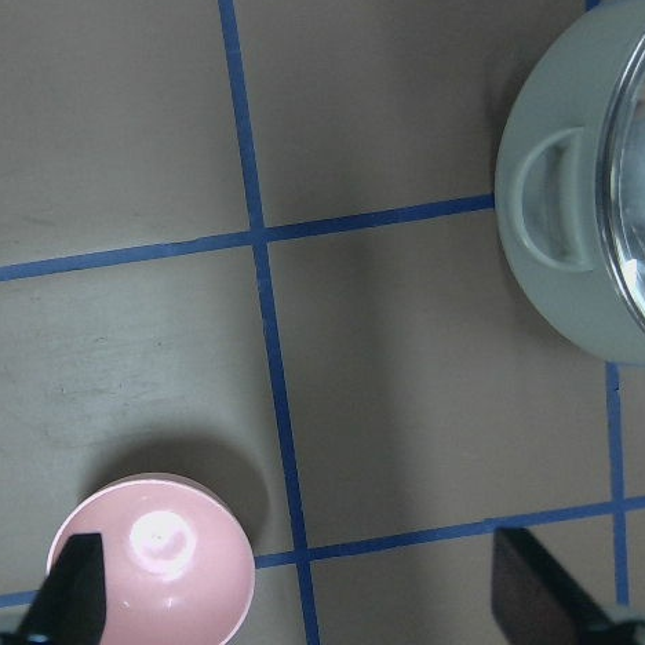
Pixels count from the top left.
Pointing the fingers straight at the small pink bowl located at x=179, y=562 calls for a shift of 59 mm to the left and 152 mm down.
Along the tool axis, the lid located at x=642, y=279 sits beyond the tool tip by 163 mm.
To grasp the lid located at x=642, y=279, the jaws have to slide right.
In the pointing direction, the distance still to close between the jaws and the small pink bowl located at x=179, y=562 is 287 mm.
